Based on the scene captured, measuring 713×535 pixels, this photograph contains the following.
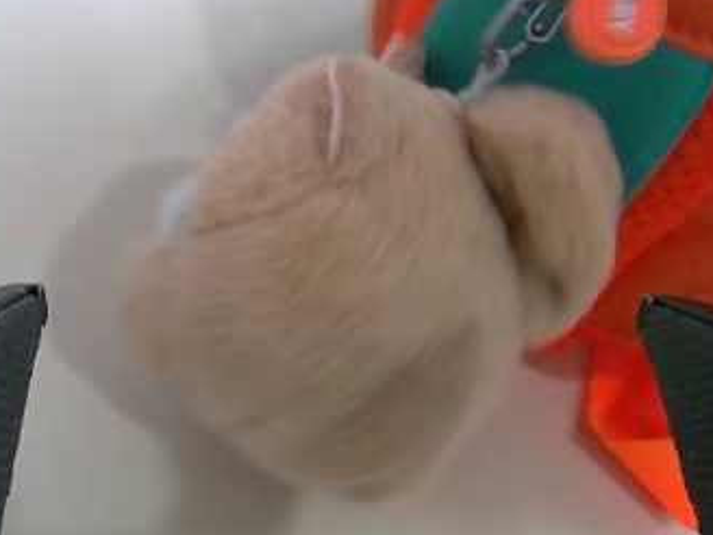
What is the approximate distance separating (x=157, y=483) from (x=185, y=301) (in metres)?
0.047

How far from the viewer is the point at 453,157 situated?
0.131 m

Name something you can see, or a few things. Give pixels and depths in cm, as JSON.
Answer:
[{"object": "beige plush", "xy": [348, 272], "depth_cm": 12.1}]

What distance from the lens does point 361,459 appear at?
122mm

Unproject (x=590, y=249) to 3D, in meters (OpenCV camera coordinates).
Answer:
(0.035, -0.003, 0.133)

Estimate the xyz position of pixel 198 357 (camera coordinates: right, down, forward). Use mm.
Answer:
(-21, 12, 115)

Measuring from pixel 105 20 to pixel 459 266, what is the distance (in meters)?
0.119

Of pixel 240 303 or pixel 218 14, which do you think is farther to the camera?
pixel 218 14

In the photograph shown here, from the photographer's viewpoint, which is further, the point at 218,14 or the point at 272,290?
the point at 218,14

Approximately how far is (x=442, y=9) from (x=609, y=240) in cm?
5.6

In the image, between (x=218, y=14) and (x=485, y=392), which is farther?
(x=218, y=14)

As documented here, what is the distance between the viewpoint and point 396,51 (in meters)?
0.168

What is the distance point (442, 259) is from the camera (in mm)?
127

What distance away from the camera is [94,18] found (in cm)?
19.8

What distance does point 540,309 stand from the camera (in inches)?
5.53

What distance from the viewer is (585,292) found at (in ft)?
0.439

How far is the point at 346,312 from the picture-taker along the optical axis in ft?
0.393
